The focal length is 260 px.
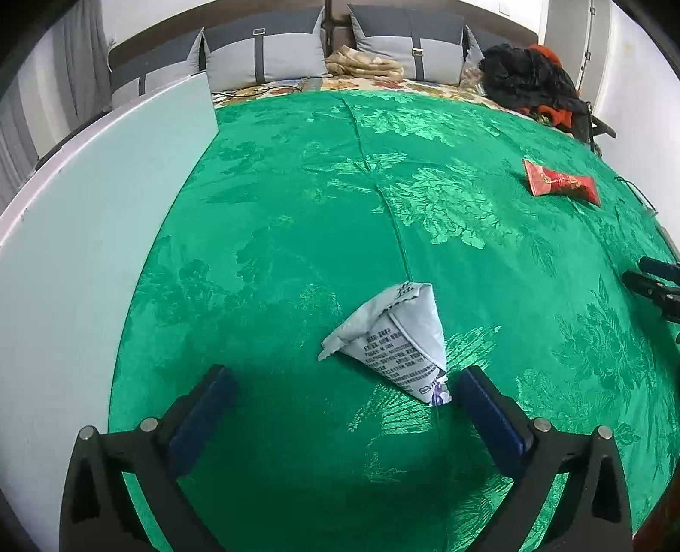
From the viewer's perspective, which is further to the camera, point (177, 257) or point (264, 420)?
point (177, 257)

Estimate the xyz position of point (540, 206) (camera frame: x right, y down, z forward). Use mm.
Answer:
(192, -70, 195)

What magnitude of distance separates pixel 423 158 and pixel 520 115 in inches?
41.00

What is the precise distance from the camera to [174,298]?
13.6 centimetres

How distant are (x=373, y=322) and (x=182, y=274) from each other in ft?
0.401

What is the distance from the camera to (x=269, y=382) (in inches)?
4.24

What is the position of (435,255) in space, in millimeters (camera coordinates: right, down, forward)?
(58, -13, 154)

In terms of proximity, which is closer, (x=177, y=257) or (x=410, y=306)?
(x=410, y=306)

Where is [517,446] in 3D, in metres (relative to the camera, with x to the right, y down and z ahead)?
(0.052, 0.049, 0.053)

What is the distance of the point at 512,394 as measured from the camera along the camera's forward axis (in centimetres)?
9.8

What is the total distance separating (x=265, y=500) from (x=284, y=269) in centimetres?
11.9

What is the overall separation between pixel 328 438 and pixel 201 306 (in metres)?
0.096

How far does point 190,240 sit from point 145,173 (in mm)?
70

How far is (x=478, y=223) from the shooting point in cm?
17.4

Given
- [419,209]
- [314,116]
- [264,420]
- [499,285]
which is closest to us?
[264,420]

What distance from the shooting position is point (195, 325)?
125 mm

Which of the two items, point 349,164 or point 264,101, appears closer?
point 349,164

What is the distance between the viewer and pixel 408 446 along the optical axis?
0.293 feet

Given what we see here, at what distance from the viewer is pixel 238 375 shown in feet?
0.359

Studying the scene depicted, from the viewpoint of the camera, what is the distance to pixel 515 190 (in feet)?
0.687

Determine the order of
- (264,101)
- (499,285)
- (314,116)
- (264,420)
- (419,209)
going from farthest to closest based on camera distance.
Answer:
1. (264,101)
2. (314,116)
3. (419,209)
4. (499,285)
5. (264,420)

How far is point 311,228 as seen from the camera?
168mm

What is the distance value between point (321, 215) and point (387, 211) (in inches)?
1.80
